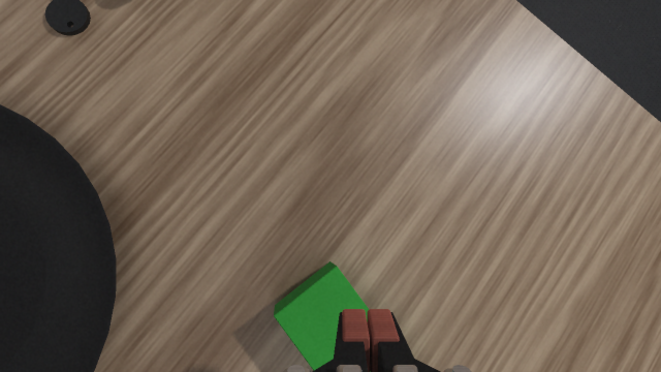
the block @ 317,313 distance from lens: 18.7cm
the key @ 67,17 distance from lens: 21.4cm
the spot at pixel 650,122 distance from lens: 26.6cm
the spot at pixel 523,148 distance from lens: 24.9cm
